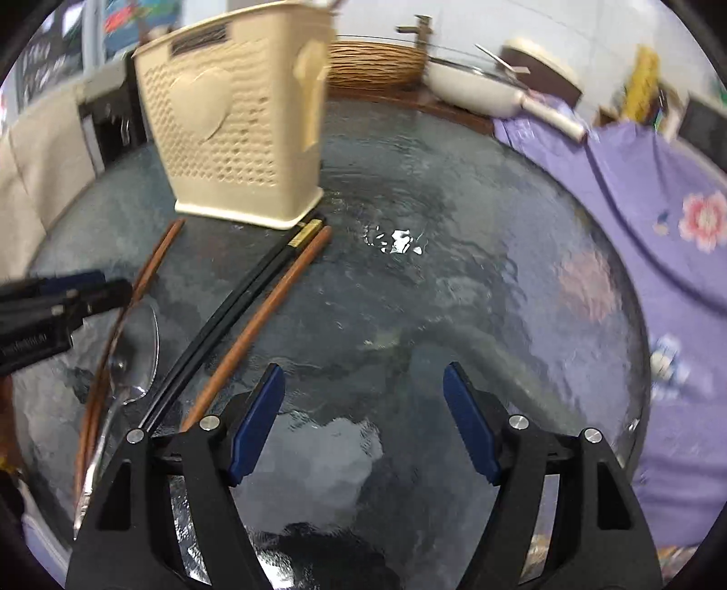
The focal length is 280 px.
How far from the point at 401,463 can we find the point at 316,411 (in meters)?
0.046

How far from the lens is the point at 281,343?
14.2 cm

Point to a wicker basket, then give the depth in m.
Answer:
[373, 64], 0.530 m

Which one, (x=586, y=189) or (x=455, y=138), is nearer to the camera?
(x=455, y=138)

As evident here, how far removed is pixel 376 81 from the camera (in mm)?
582

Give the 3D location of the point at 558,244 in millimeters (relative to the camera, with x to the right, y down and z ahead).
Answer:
(199, -50, 231)

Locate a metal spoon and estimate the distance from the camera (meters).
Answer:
(132, 359), 0.109 meters

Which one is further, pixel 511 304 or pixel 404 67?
pixel 404 67

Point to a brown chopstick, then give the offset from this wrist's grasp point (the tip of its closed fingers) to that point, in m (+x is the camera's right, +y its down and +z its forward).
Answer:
(264, 318), offset (-0.055, -0.023, 0.016)

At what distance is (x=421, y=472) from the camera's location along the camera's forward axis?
0.106 m

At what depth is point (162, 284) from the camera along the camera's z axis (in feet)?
0.519

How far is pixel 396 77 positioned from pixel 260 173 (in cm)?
67.3

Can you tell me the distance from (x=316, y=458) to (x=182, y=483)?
0.069m

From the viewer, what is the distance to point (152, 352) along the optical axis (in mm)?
115

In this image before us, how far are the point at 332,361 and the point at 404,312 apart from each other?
5.1 cm

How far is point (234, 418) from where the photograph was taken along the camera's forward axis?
0.075m

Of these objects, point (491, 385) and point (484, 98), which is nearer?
point (491, 385)

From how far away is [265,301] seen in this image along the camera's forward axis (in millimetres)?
150

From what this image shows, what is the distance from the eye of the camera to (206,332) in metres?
0.138

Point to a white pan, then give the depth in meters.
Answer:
(482, 91), 0.484 meters

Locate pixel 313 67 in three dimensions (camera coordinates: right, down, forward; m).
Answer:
(-0.030, -0.136, 0.126)

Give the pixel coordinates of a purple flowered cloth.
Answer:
(636,218)
